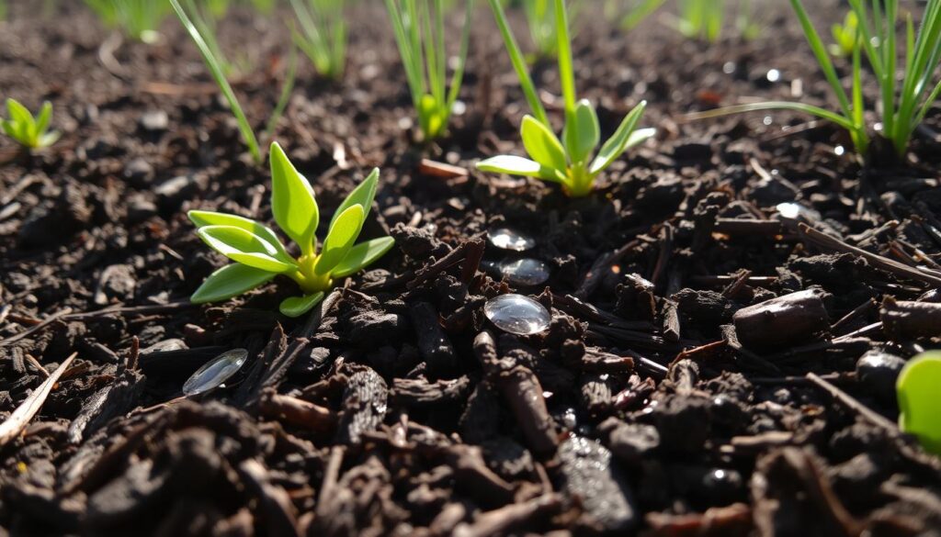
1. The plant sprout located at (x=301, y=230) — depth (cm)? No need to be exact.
19 cm
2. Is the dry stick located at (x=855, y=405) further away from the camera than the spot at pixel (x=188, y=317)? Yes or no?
no
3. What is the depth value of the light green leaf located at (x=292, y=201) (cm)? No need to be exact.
18 cm
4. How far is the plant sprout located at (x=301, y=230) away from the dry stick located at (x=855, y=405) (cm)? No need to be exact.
13 cm
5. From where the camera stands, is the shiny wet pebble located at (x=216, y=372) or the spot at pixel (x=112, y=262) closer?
the shiny wet pebble located at (x=216, y=372)
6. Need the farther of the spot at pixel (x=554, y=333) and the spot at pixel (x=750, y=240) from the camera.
the spot at pixel (x=750, y=240)
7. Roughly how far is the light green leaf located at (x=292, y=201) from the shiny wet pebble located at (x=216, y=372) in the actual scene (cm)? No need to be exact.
5 cm
